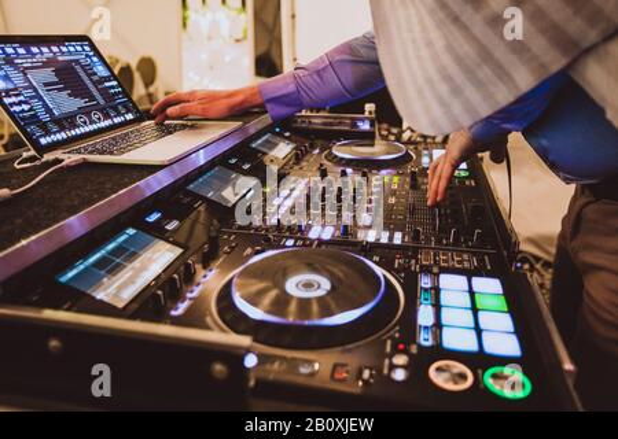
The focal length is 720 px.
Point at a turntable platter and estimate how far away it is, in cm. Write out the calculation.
Pixel: (308, 299)
Endpoints: (213, 302), (403, 298)
Size in pixels = sqrt((403 - 213)**2 + (302 - 298)**2) = 190 px
Physical size ~ 22.3 cm
Depth = focal length * physical size / size in pixels = 720 * 22.3 / 190 = 84.5 cm
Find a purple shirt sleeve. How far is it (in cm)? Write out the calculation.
Pixel: (326, 80)
Endpoints: (265, 104), (378, 59)
Size in pixels = sqrt((378 - 265)**2 + (104 - 59)**2) = 122 px
Physical size ~ 22.8 cm
Depth = focal length * physical size / size in pixels = 720 * 22.8 / 122 = 134.6 cm
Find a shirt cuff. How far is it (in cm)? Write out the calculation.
Pixel: (280, 96)
Endpoints: (279, 76), (283, 118)
Size in pixels = sqrt((283 - 279)**2 + (118 - 76)**2) = 42 px
Physical size ~ 8.1 cm
Depth = focal length * physical size / size in pixels = 720 * 8.1 / 42 = 138.9 cm
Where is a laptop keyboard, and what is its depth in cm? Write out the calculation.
Pixel: (129, 140)
Endpoints: (67, 152), (190, 125)
Size in pixels = sqrt((190 - 67)**2 + (152 - 125)**2) = 126 px
Physical size ~ 20.0 cm
Depth = focal length * physical size / size in pixels = 720 * 20.0 / 126 = 114.3 cm
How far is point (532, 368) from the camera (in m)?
0.790
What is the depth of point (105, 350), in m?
0.770
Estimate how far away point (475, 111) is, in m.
0.855
